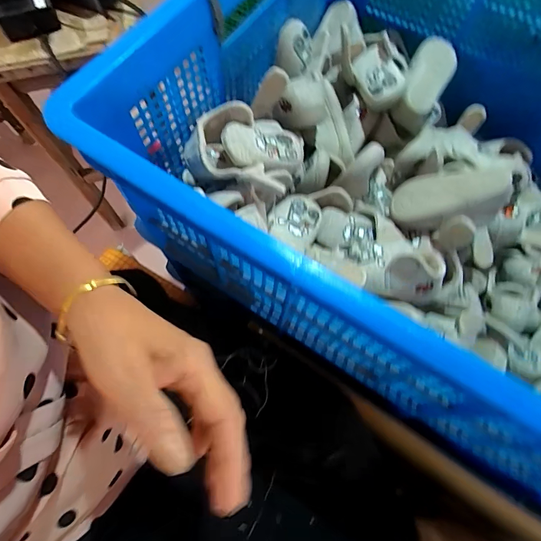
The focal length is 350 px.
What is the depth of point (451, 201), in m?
0.47
